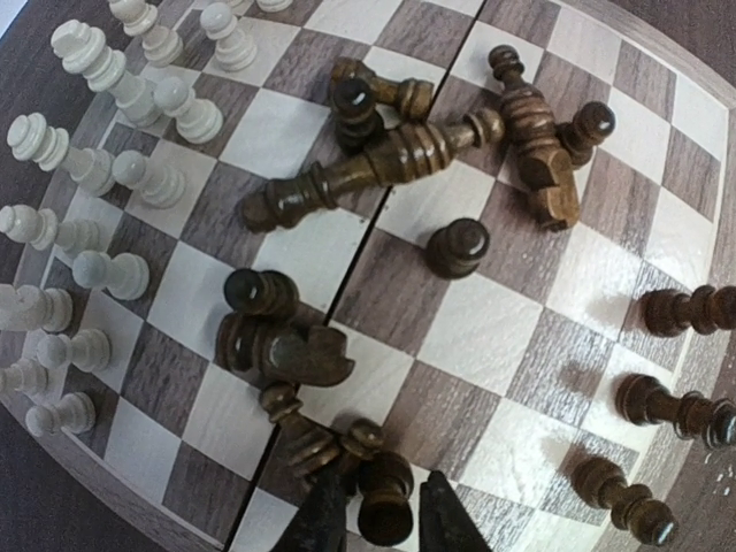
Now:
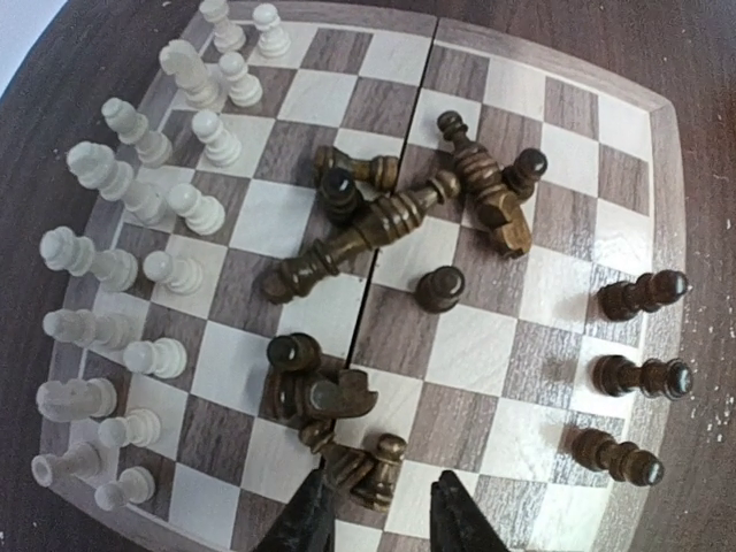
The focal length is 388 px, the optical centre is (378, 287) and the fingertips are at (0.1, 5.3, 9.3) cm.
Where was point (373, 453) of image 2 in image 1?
[342, 439]
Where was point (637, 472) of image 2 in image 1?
[646, 526]
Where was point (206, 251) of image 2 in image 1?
[193, 162]
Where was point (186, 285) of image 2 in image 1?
[161, 196]
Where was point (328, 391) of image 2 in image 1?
[293, 348]
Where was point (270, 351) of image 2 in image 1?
[228, 285]
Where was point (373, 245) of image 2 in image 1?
[384, 180]
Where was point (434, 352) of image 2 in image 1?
[434, 325]
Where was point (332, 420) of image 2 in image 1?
[296, 385]
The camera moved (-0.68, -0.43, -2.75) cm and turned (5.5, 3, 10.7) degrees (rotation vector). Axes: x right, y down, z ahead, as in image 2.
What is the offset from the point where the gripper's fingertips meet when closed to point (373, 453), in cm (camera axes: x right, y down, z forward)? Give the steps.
Match in image 1: (342, 439)
Lens distortion: too large to triangulate
Depth by eye ≈ 12.7 cm
Right of the camera ≈ -0.2 cm
Down from the camera ≈ 5.8 cm
From the fingertips = (right, down, depth) - fingertips = (-0.2, 5.8, 12.7) - (0.1, 5.3, 9.3) = (-0.3, 0.5, 3.4) cm
Would the fingertips close on that exact spot? no
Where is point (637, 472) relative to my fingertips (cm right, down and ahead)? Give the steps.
Match in image 1: (646, 526)
Lens distortion: too large to triangulate
Depth by eye ≈ 9.6 cm
Right of the camera ≈ 8.3 cm
Down from the camera ≈ 5.9 cm
From the fingertips = (right, down, depth) - fingertips = (8.3, 5.9, 9.6) - (0.1, 5.3, 9.3) = (8.2, 0.6, 0.3) cm
Would the fingertips close on that exact spot? no
